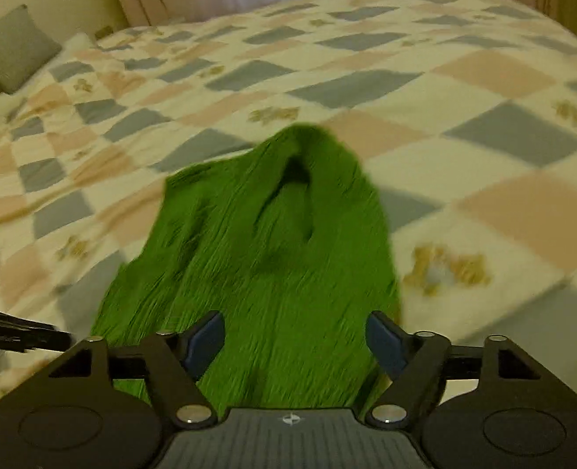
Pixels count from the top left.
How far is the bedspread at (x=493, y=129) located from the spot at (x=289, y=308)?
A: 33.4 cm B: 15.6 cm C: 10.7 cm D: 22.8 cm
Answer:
A
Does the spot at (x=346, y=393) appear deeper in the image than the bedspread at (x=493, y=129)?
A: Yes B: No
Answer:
B
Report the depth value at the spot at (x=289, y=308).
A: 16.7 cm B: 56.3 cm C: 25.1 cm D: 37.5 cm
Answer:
C
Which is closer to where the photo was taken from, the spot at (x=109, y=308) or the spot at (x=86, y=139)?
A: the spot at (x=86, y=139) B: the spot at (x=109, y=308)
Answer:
B
